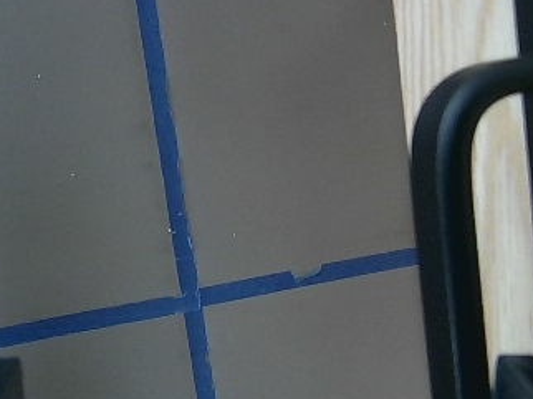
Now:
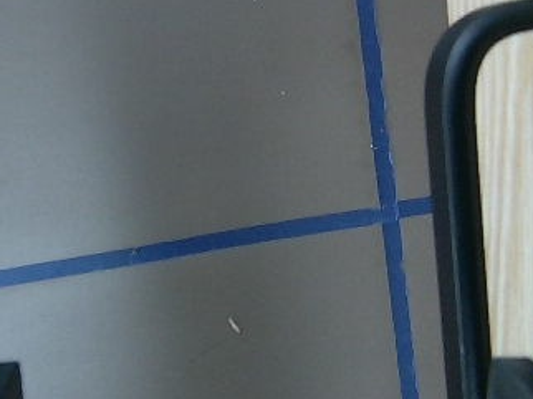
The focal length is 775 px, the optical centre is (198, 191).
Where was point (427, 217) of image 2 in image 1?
[232, 305]
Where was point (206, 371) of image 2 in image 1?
out of view
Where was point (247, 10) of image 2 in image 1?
[31, 88]
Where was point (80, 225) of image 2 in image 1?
out of view
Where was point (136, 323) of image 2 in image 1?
out of view
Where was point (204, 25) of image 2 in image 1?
out of view
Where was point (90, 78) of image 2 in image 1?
out of view
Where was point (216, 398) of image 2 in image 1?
out of view
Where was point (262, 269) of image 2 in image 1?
[55, 366]
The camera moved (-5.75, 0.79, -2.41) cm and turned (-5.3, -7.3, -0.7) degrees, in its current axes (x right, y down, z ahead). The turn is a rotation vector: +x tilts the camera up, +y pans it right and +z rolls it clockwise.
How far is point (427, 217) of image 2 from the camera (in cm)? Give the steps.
In image 1: (232, 305)
Lens distortion: small
Corrected for the turn = (232, 305) rotated by (5.3, 7.3, 0.7) degrees = (330, 235)
Shift in x = 330 − 427 = -97 px
Pixels from centre = 330 − 198 = 132 px
Depth = (focal length × move right − pixels from centre × move ahead) / shift = (775 × (-5.75) − 132 × (-2.41)) / (-97) = (-4456.25 − (-318.12)) / (-97) = -4138.13 / (-97) = 42.7 cm
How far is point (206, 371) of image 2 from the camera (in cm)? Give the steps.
In image 1: out of view, so can't triangulate
Depth by eye ≈ 43.6 cm
